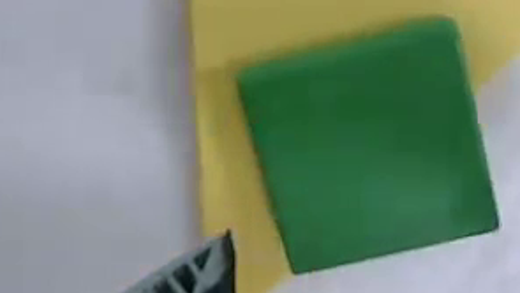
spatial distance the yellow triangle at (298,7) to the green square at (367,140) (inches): 1.0
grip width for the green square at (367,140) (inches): 1.5
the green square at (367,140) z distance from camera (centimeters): 13.8
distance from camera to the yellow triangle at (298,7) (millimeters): 135
